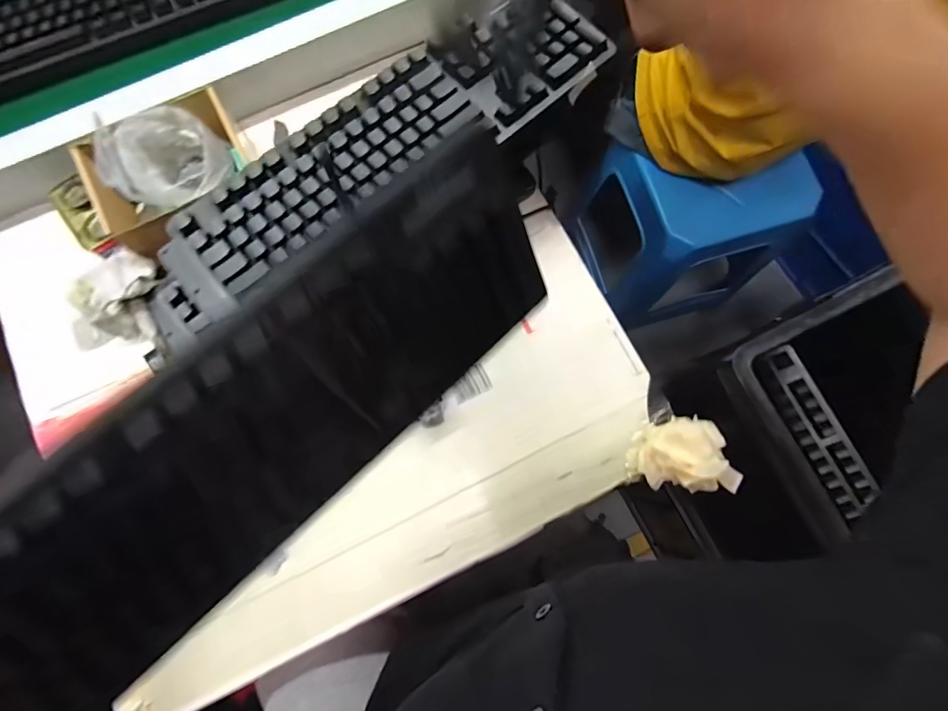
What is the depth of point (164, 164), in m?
0.445
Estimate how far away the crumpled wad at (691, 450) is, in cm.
45.5
